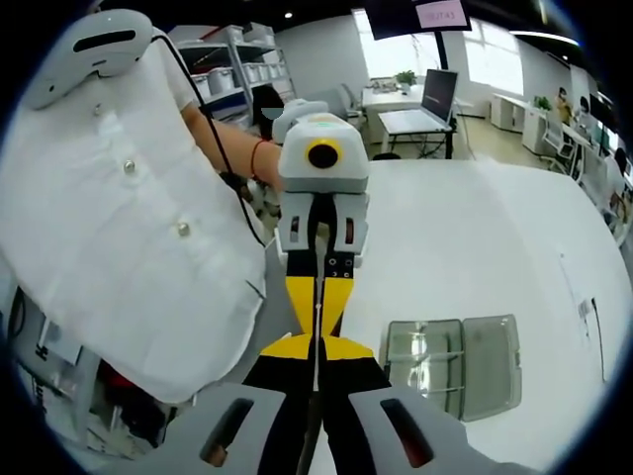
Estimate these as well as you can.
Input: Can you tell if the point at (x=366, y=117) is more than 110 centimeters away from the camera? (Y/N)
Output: Y
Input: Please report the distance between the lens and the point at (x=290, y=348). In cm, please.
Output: 9.0 centimeters
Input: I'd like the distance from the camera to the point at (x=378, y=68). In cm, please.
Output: 311.3 centimeters
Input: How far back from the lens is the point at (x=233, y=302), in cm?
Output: 21.0 centimeters
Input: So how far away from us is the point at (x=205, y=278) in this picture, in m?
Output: 0.183 meters
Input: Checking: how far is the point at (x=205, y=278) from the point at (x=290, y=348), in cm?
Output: 13.6 centimeters
